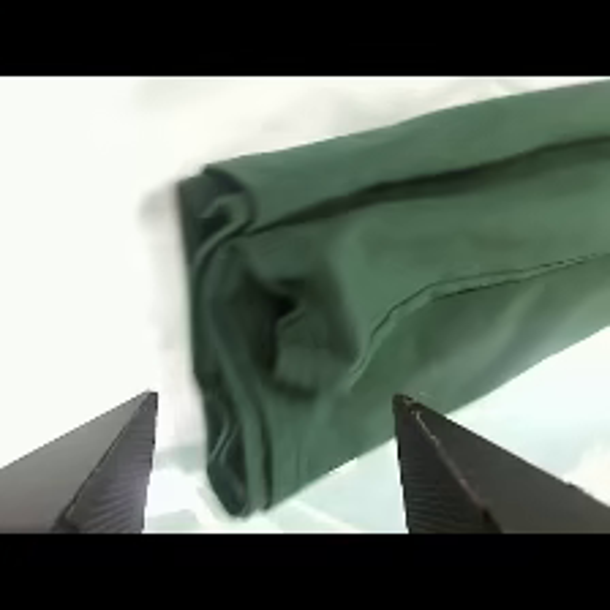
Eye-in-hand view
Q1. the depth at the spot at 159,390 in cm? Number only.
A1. 23.3

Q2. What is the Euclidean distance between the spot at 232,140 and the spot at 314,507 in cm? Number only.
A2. 17.8

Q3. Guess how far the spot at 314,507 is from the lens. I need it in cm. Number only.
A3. 30.9

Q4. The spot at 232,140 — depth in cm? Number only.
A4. 21.5

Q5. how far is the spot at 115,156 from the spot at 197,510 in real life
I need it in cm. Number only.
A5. 14.5

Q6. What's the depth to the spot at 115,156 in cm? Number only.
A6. 19.3

